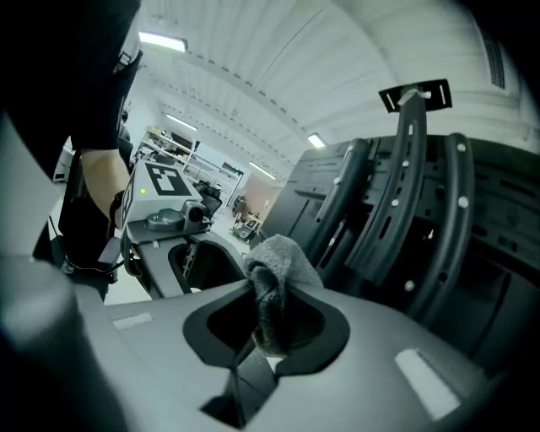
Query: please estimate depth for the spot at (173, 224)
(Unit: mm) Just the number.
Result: 120
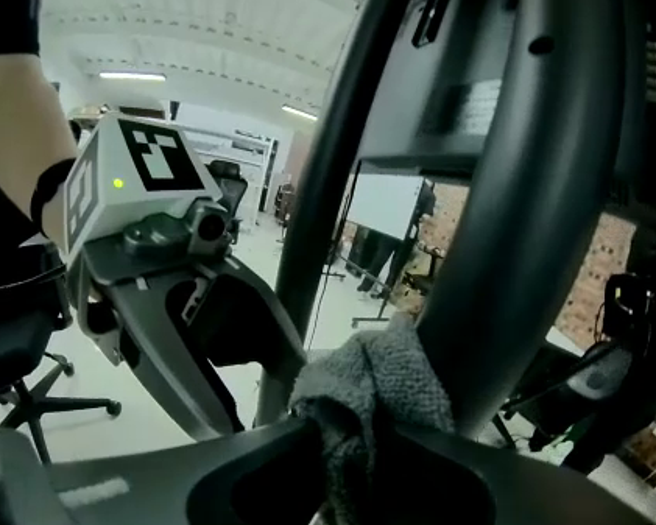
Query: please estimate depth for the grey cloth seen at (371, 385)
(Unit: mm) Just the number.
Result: 90
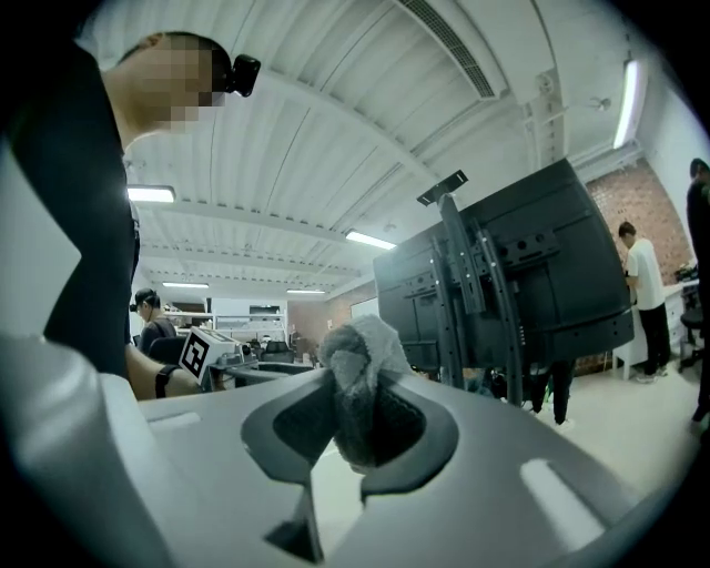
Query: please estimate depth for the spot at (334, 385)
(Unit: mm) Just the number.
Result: 91
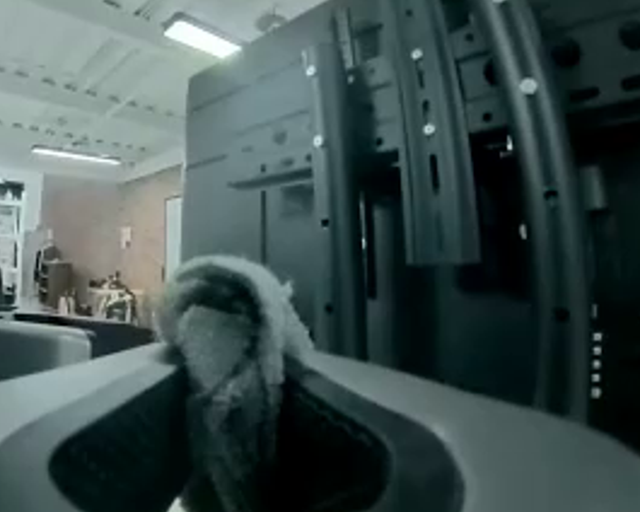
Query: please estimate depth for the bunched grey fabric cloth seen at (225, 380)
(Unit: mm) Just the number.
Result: 84
